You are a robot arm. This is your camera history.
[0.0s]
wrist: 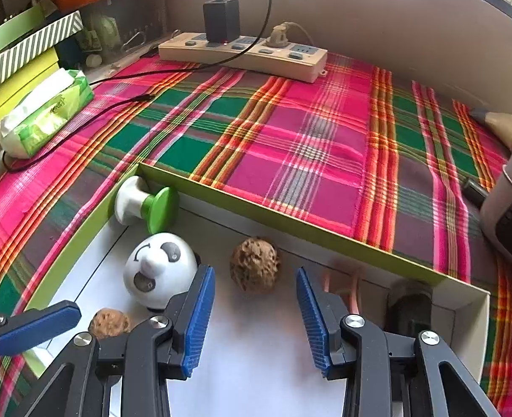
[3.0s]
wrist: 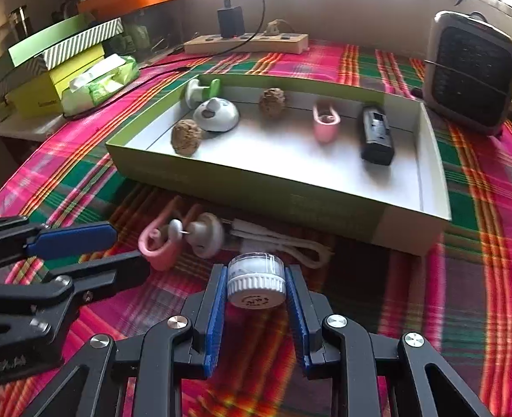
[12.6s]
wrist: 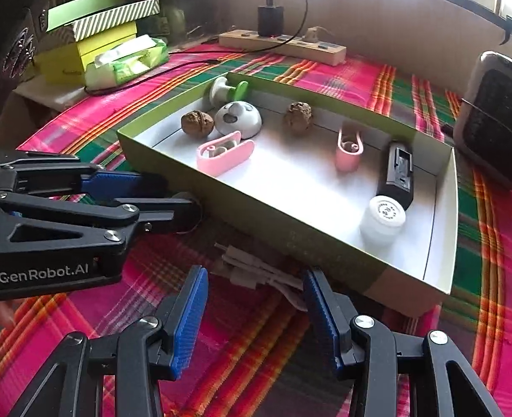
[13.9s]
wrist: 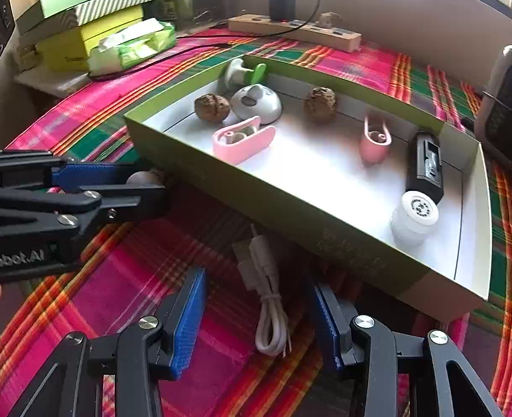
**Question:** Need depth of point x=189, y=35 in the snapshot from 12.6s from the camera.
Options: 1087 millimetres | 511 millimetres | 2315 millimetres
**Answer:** 511 millimetres

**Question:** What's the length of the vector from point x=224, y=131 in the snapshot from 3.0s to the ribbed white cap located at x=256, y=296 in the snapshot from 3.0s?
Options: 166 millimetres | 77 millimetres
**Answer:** 166 millimetres

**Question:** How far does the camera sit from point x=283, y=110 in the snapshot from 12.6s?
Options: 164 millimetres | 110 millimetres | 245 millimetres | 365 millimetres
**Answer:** 245 millimetres

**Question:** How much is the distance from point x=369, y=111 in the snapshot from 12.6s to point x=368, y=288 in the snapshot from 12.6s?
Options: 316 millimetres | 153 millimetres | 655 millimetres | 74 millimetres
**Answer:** 153 millimetres

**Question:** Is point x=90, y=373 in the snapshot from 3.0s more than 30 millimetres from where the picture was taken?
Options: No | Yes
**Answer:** Yes

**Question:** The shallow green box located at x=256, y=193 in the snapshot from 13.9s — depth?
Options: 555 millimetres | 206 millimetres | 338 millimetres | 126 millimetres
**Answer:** 126 millimetres

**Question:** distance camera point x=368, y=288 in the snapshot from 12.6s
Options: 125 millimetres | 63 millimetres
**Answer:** 125 millimetres

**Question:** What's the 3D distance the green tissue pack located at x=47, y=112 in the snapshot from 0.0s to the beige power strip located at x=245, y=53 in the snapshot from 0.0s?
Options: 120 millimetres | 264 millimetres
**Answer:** 264 millimetres

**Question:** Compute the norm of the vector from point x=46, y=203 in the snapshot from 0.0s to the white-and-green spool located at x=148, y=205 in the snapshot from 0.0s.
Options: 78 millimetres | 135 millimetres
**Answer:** 135 millimetres

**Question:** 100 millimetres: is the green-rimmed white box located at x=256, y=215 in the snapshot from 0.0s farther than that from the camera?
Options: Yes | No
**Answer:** Yes

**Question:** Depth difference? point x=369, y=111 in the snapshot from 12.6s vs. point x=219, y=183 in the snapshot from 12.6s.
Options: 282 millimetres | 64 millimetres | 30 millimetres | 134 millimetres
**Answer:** 64 millimetres

